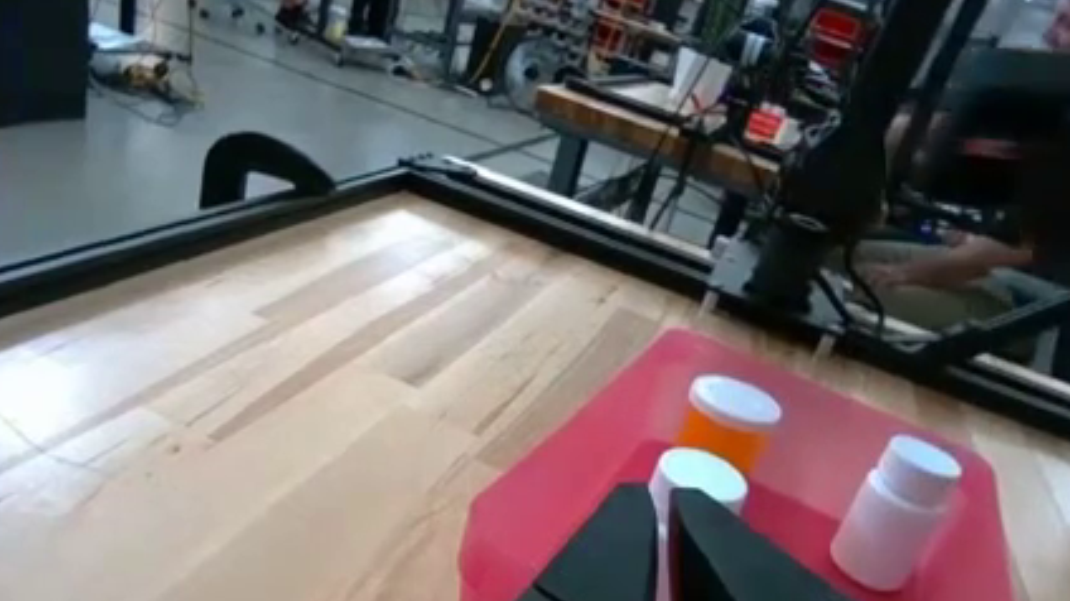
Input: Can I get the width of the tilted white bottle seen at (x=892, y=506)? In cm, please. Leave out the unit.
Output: 4.0
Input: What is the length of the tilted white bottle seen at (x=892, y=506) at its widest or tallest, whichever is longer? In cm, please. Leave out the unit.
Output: 7.7
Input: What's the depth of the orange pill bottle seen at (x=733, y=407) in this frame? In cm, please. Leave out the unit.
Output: 38.7
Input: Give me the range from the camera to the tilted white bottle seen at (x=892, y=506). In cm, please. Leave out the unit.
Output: 38.7
